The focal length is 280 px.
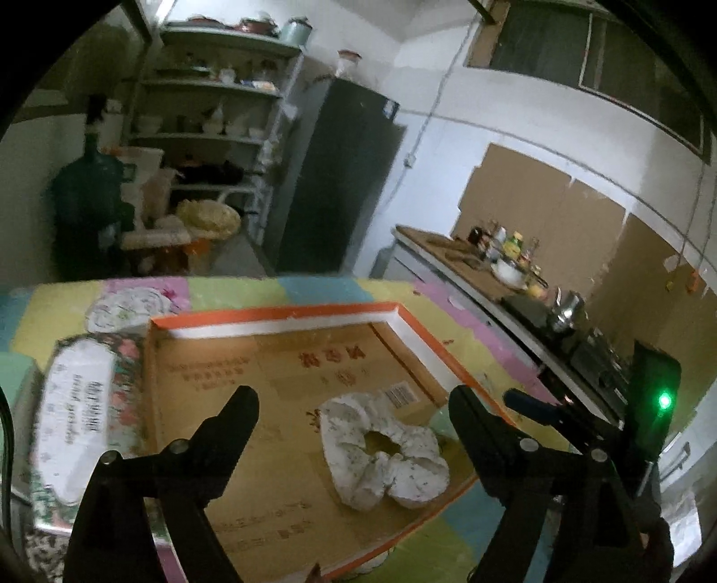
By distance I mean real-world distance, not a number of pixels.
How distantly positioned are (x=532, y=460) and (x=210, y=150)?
2.144 meters

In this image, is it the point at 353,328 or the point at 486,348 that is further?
the point at 486,348

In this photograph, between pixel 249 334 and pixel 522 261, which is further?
pixel 522 261

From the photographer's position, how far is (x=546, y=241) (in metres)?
1.102

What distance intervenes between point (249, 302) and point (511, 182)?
1.484m

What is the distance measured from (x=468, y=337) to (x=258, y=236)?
206.1cm

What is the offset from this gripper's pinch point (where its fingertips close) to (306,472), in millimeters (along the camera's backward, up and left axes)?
(-41, -79, 35)

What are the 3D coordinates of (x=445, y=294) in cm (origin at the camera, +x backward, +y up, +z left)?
(-54.4, 3.7, -18.3)

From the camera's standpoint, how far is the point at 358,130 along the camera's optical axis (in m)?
1.544

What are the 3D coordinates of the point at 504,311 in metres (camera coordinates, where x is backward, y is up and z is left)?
(-0.819, 0.004, -0.491)

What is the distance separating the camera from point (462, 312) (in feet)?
1.633

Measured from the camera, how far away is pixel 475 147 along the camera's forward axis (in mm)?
1345

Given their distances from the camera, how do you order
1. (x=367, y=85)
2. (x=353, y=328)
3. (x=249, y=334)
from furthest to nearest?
1. (x=367, y=85)
2. (x=353, y=328)
3. (x=249, y=334)

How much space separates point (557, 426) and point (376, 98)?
193.3 centimetres

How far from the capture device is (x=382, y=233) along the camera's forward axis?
2.083m

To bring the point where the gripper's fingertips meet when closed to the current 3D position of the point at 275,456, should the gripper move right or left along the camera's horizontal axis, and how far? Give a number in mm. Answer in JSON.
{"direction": "left", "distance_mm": 58}

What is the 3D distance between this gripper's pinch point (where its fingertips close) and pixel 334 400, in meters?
0.094

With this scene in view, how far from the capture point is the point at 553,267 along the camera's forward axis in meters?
1.090

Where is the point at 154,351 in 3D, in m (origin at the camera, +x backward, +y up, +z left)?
(-0.194, -0.034, 0.178)

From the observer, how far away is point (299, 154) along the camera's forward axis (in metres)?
1.574

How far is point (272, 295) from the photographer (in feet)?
1.139

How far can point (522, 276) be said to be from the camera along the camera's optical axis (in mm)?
984

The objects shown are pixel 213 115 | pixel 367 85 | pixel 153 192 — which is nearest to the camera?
pixel 153 192

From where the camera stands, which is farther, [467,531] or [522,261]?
[522,261]

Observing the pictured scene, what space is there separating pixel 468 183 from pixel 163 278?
5.364ft

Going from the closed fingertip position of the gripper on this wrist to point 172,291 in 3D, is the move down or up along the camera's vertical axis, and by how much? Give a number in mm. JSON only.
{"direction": "up", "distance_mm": 61}
